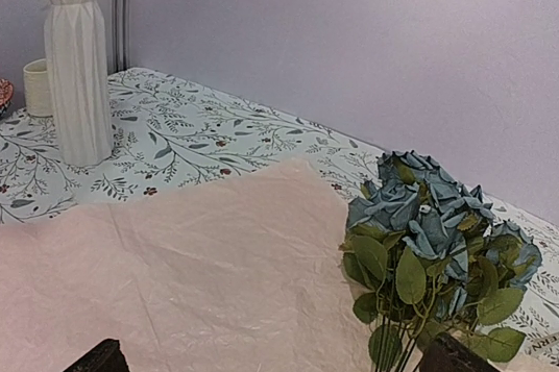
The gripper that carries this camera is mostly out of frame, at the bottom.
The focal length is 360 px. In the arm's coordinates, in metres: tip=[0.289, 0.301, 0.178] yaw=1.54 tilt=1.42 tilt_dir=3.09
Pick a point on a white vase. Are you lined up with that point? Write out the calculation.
White vase: at (75, 45)
Spot straight below the gripper: below the picture
Gap right in the picture: about -0.226 m
Gap up in the picture: about 0.330 m
Picture right, in the arm's axes = (cos(yaw), sin(yaw)) = (cos(1.54), sin(1.54)) = (0.031, 1.000)
Picture up, in the arm's axes = (-sin(yaw), cos(yaw)) = (-1.000, 0.031)
Move = gap right * picture right + gap up * picture up = -0.226 * (0.031, 1.000) + 0.330 * (-1.000, 0.031) = (-0.337, -0.216) m
New position = tip + move = (0.289, 0.301) + (-0.337, -0.216) = (-0.048, 0.085) m
Length of the move = sqrt((-0.337)^2 + (-0.216)^2) = 0.400 m
Lined up (within 0.02 m)? 0.400 >= 0.02, so no
